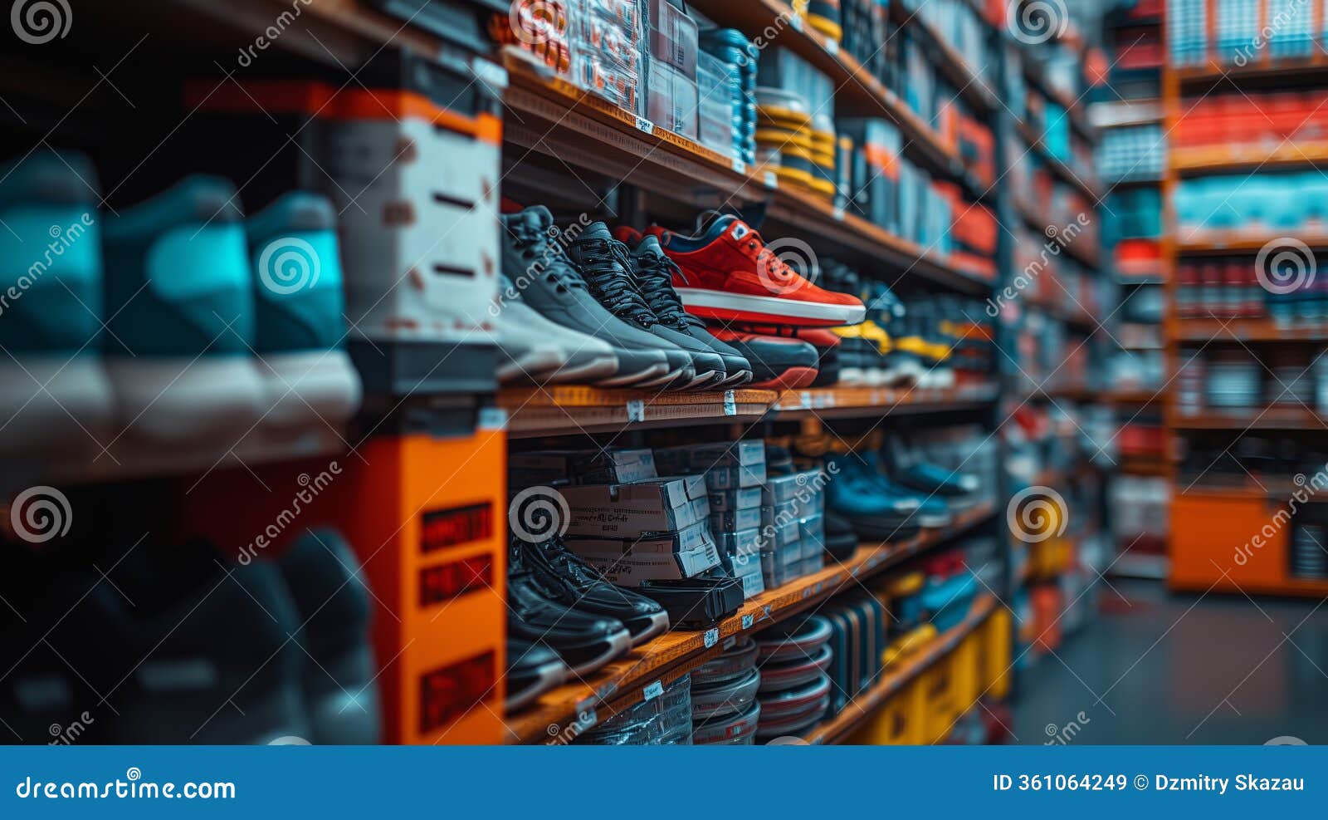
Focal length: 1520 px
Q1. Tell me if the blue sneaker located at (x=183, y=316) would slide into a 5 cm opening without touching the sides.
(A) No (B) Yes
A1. A

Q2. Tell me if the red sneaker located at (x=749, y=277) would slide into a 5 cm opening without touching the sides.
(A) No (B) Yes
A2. A

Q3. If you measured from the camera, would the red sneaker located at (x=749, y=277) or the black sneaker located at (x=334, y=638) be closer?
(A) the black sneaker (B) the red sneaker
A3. A

